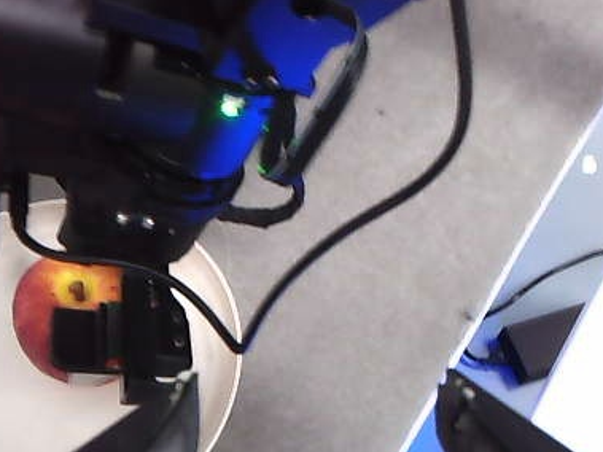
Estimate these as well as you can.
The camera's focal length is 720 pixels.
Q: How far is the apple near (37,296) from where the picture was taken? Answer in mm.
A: ~341 mm
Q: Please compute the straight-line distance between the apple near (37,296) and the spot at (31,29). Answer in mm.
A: ~159 mm
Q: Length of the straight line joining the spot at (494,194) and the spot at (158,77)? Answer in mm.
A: ~303 mm
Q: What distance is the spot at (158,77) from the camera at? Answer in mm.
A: ~236 mm
